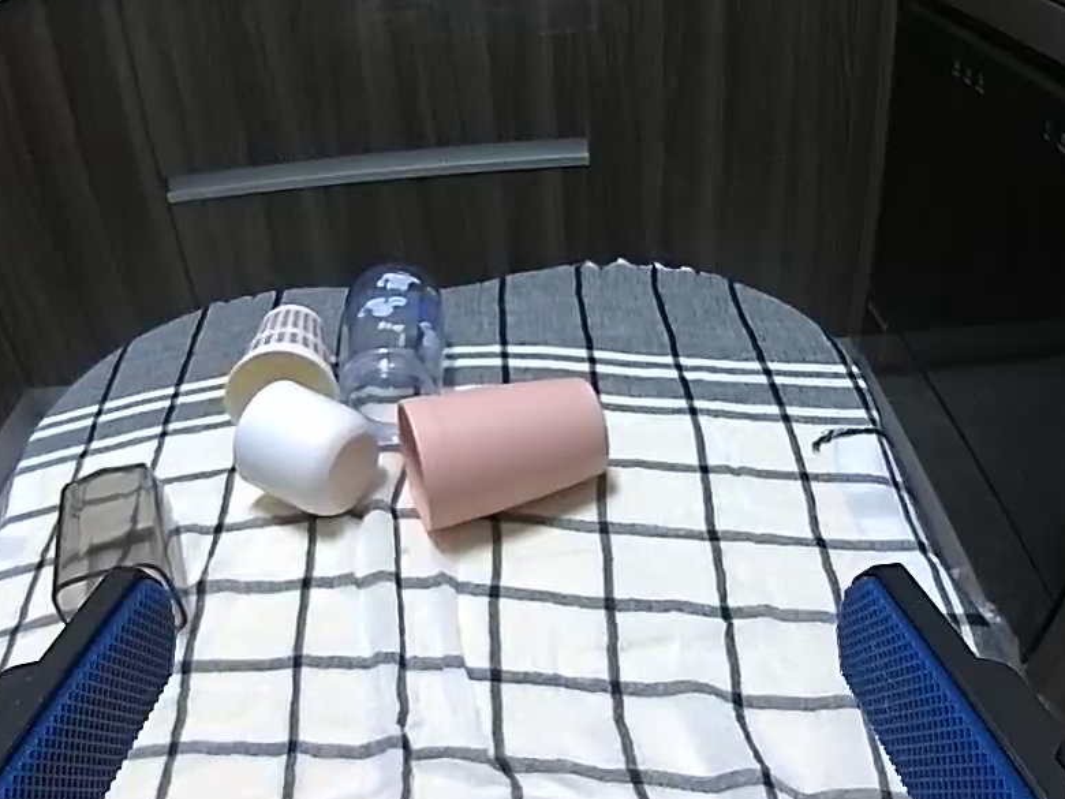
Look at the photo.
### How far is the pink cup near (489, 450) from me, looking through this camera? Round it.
43 centimeters

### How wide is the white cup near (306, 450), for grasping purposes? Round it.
8 centimeters

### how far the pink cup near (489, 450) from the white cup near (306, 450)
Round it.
10 centimeters

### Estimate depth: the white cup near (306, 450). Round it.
44 centimeters

